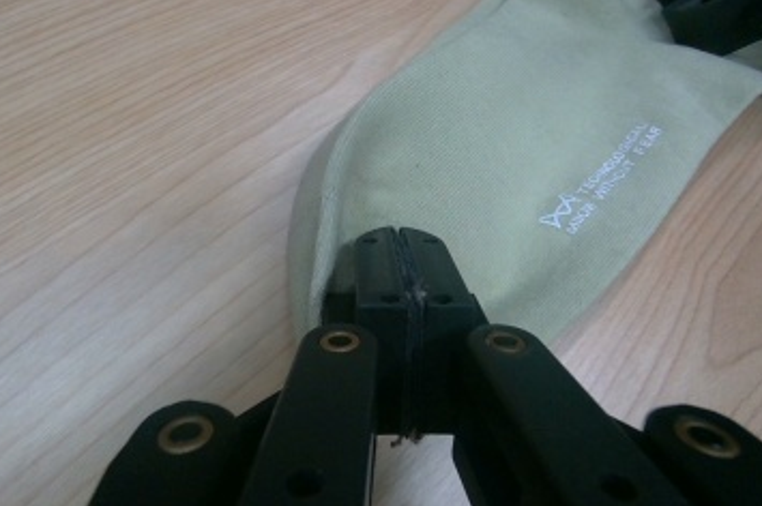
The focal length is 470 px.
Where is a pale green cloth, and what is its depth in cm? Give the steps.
Pixel: (524, 149)
Opposite edges: (408, 67), (619, 271)
Apparent span = √((619 - 408)² + (271 - 67)²) = 293 px
Real span ≈ 7.4 cm
Depth = focal length × real span / apparent span = 470 × 7.4 / 293 = 11.9 cm
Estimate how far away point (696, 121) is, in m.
0.130
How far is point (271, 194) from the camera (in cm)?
12.1
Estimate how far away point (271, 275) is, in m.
0.113
